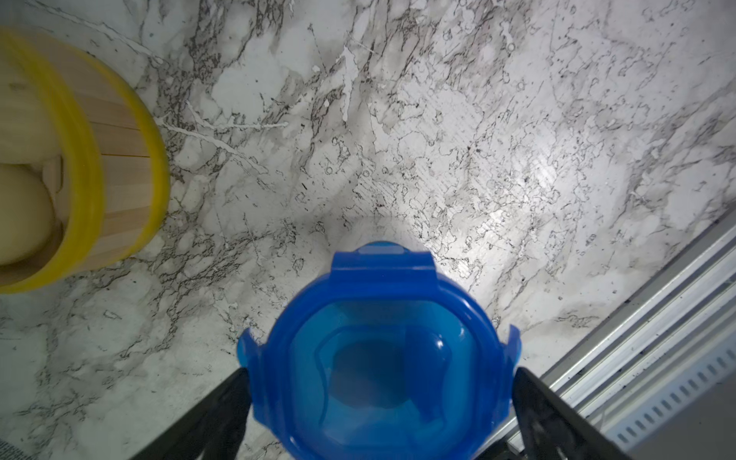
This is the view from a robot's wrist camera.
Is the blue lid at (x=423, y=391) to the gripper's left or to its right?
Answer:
right
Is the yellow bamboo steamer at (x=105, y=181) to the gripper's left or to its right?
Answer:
left
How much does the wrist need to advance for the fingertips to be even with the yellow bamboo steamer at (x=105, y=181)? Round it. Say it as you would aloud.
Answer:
four inches
